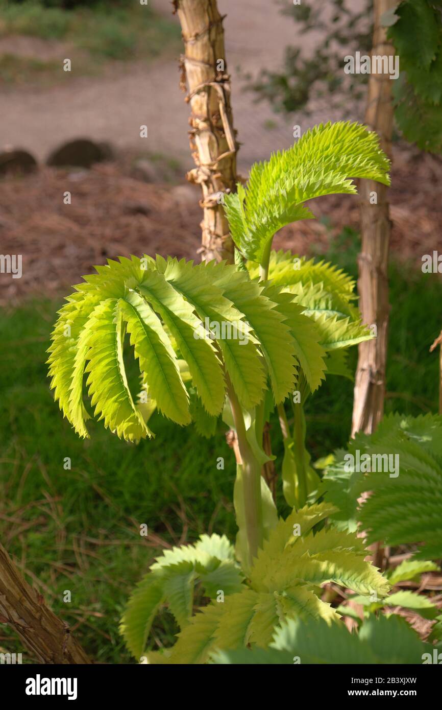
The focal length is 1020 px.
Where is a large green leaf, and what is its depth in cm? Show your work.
Pixel: (301, 181)
Endpoints: (230, 229), (374, 133)
Size in the image = sqrt((374 - 230)^2 + (229 - 133)^2) = 173 px
Actual size: about 18.2 cm
Distance from the camera = focal length * actual size / size in the image = 1020 * 18.2 / 173 = 107.3 cm
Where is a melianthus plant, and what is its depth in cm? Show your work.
Pixel: (236, 391)
Endpoints: (219, 646), (258, 165)
Size in the image = sqrt((258 - 219)^2 + (646 - 165)^2) = 483 px
Actual size: about 50.8 cm
Distance from the camera = focal length * actual size / size in the image = 1020 * 50.8 / 483 = 107.3 cm
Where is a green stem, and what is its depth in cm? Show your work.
Pixel: (247, 480)
Endpoints: (227, 375), (251, 565)
Size in the image = sqrt((251 - 227)^2 + (565 - 375)^2) = 192 px
Actual size: about 22.3 cm
Distance from the camera = focal length * actual size / size in the image = 1020 * 22.3 / 192 = 118.5 cm
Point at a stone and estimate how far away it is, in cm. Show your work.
Pixel: (79, 153)
Endpoints: (47, 158), (111, 149)
Size in the image = sqrt((111 - 47)^2 + (158 - 149)^2) = 65 px
Actual size: about 22.0 cm
Distance from the camera = focal length * actual size / size in the image = 1020 * 22.0 / 65 = 345.2 cm
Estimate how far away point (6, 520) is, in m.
1.63
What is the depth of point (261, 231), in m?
1.09
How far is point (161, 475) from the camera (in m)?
1.68
